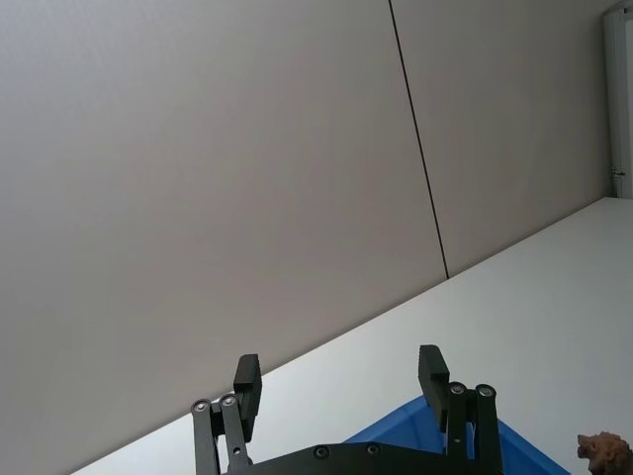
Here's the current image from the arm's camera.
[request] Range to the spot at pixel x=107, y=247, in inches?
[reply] 18.8 inches
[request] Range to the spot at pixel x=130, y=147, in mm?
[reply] 467 millimeters
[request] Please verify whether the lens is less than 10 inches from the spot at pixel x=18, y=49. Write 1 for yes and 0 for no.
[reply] 0
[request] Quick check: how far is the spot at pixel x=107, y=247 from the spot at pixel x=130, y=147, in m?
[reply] 0.126 meters
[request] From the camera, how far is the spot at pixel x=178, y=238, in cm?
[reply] 50.8 centimeters
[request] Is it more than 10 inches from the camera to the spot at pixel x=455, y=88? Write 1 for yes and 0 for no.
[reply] 1
